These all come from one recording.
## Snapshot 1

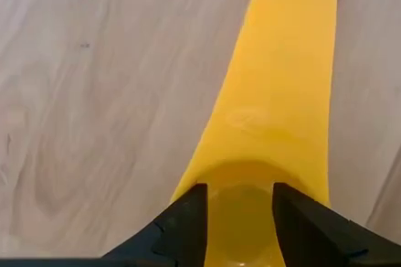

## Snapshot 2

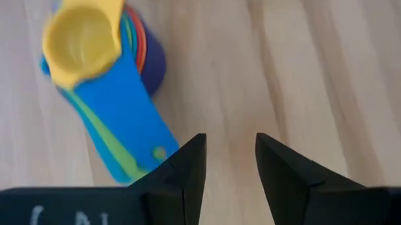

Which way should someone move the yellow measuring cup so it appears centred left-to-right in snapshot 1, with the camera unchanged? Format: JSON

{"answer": "left"}

